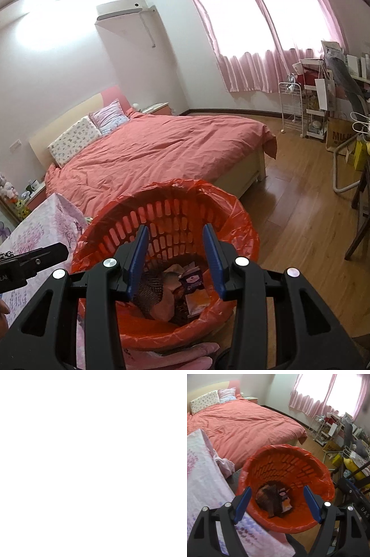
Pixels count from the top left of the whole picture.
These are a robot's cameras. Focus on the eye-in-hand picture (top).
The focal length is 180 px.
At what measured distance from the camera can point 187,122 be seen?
1.311 metres

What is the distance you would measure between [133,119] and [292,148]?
1.825 meters

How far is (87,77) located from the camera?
5.873 ft

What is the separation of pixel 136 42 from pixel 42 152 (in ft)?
7.050

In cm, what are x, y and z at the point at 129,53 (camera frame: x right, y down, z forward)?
(-82.2, -202.7, 202.5)

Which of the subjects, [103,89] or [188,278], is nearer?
[188,278]

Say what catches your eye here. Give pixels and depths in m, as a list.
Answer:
- trash [191,284]: 0.329 m

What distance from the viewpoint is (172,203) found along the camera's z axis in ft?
1.070

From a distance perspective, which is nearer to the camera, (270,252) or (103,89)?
(270,252)

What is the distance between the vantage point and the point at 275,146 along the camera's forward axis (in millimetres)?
1048

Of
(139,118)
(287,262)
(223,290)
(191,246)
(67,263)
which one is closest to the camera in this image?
(223,290)

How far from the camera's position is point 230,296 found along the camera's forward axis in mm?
65

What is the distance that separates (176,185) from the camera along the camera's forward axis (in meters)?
0.297

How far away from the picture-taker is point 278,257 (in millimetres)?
766

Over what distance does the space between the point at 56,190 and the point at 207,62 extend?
2.525m

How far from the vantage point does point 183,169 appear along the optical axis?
777 millimetres

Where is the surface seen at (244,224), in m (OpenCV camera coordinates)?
(0.068, 0.045, 0.188)

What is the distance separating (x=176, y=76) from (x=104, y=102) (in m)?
1.398
